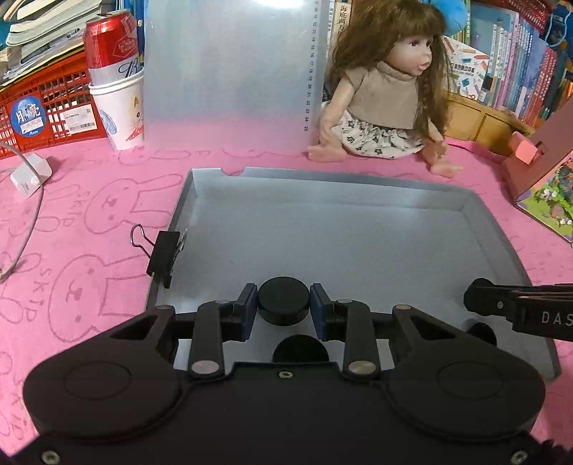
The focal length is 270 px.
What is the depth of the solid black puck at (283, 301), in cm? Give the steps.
Real span ≈ 3.1 cm
Endpoints: (283, 277), (283, 326)
Span in pixels = 326 - 277 = 49 px
Depth = focal length × real span / span in pixels = 270 × 3.1 / 49 = 17.1 cm
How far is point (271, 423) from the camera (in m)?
0.04
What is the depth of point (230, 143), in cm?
31.1
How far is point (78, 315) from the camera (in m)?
0.15
